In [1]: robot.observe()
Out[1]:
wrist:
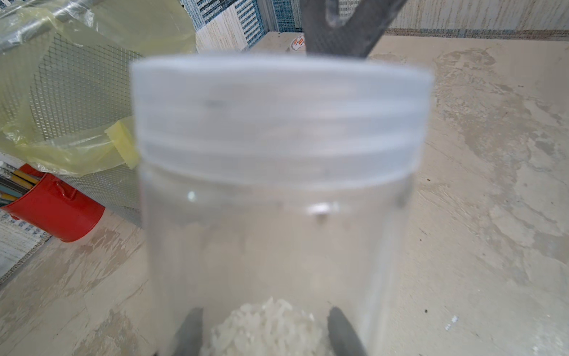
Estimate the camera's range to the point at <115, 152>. Estimated at 21.3 centimetres.
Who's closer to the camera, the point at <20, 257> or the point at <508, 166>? The point at <508, 166> is in front.
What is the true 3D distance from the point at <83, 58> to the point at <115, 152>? The distance is about 7.8 centimetres.
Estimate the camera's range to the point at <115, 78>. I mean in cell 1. It's roughly 19.2 centimetres from the lens.
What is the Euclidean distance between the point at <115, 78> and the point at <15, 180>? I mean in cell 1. 30.3 centimetres or so.
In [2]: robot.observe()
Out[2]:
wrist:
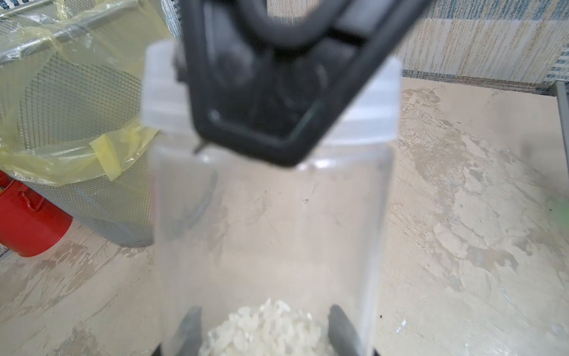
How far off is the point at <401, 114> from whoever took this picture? Close to 46.6 centimetres.
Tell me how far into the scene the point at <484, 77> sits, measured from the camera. About 53.0 centimetres from the camera.
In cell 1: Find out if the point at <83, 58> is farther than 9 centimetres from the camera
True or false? True.
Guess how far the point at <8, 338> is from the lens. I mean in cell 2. I'd estimate 31.1 centimetres.
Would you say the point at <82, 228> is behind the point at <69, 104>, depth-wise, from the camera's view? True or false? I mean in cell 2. True.
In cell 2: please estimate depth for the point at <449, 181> About 37.1 centimetres from the camera.
